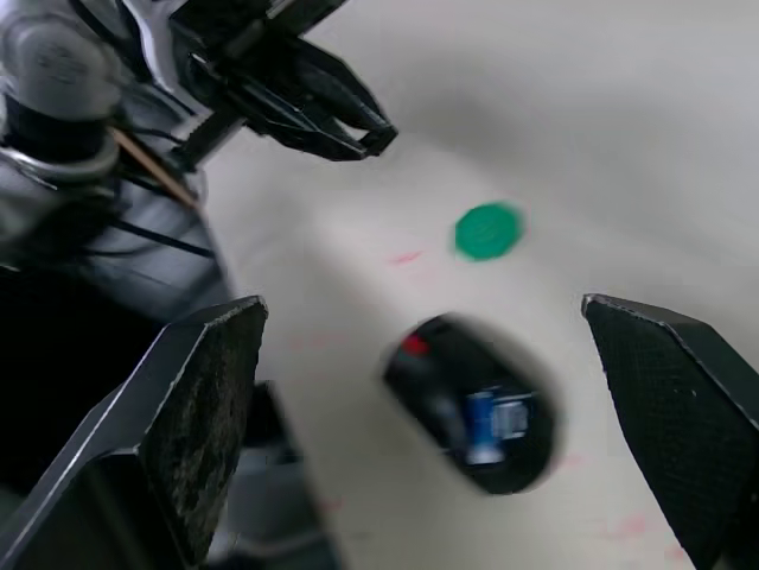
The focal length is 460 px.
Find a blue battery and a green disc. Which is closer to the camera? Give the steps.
Blue battery: pixel (483, 451), depth ≈ 22.3 cm
Green disc: pixel (491, 228), depth ≈ 31.1 cm
Compare the depths: 22.3 < 31.1
Closer to the camera: blue battery
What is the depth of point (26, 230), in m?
0.318
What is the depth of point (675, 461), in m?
0.071
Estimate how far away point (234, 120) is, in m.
0.216
